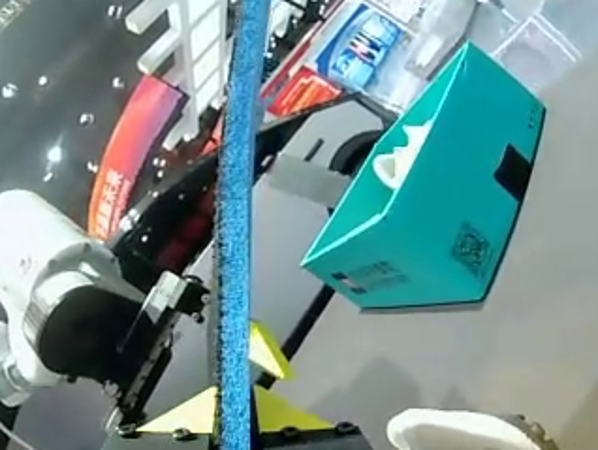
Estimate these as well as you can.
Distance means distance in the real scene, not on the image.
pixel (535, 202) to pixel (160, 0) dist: 7.56m
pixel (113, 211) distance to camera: 6.44m
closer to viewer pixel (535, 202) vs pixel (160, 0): pixel (535, 202)
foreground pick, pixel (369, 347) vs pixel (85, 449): pixel (369, 347)
